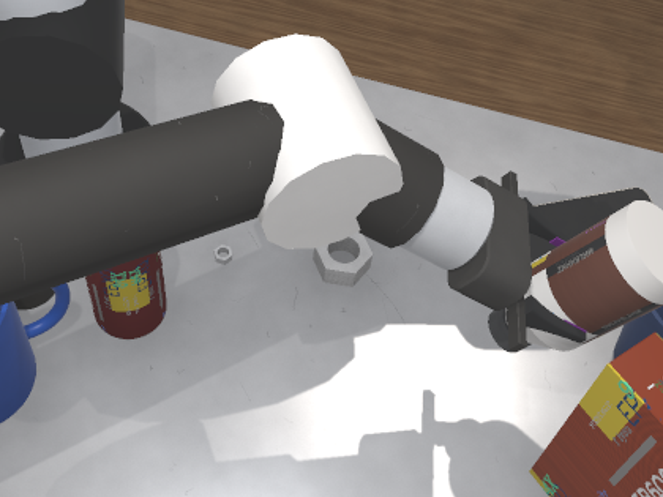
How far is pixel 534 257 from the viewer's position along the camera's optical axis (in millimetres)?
749

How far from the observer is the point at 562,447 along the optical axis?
0.61 metres

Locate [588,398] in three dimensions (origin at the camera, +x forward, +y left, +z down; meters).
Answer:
(0.557, -0.145, 0.085)

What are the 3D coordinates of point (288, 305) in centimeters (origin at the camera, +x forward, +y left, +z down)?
(71.7, 3.3, 4.2)

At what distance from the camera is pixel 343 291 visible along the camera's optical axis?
2.387ft

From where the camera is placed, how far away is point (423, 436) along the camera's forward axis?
671 millimetres

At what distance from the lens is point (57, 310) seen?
65.3 centimetres

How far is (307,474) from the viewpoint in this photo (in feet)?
2.13

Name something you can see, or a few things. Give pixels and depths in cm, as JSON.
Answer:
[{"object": "bottle", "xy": [608, 275], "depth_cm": 53.6}, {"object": "box", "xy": [654, 464], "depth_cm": 53.1}, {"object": "nut", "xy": [343, 270], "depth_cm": 71.3}]

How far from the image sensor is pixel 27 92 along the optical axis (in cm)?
59.3

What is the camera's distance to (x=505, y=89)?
1.79 m

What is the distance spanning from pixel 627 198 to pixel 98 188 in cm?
51.1
